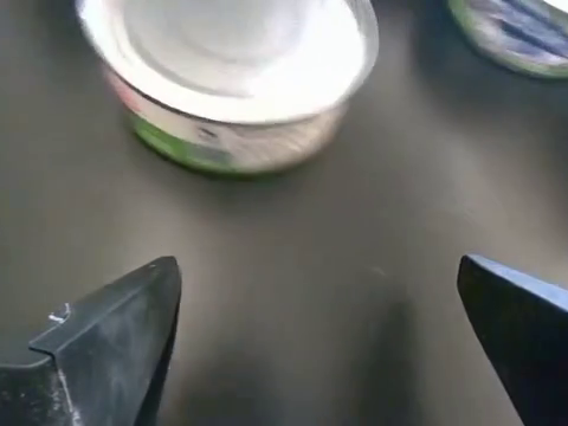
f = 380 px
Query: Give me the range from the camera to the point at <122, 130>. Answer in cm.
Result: approx. 13.7 cm
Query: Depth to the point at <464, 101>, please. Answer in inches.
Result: approx. 6.7 in
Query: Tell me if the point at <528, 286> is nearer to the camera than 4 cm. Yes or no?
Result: no
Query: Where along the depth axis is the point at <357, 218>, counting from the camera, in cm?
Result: approx. 14.0 cm
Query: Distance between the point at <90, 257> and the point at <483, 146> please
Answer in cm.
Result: approx. 15.8 cm
